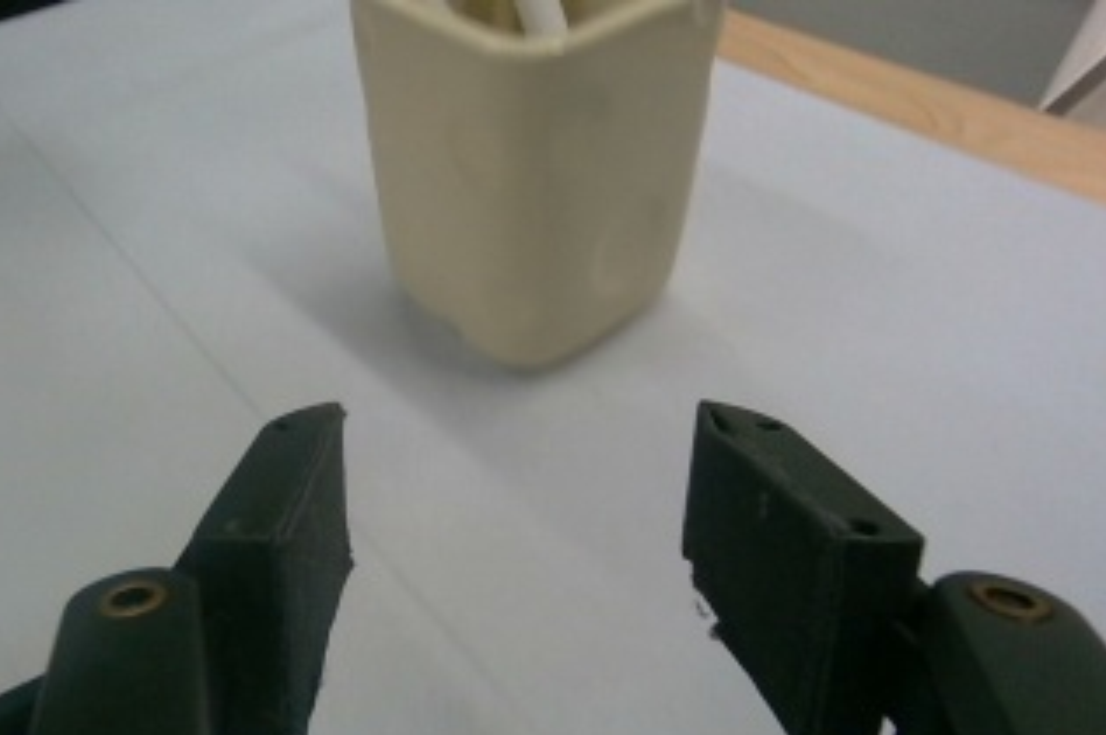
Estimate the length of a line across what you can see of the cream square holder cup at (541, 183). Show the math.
Actual span ≈ 9.3 cm
Edge pixels: (379, 183), (691, 183)
Apparent span = 691 - 379 = 312 px
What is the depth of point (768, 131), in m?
0.339
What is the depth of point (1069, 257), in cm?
27.2
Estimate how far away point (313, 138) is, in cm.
35.8
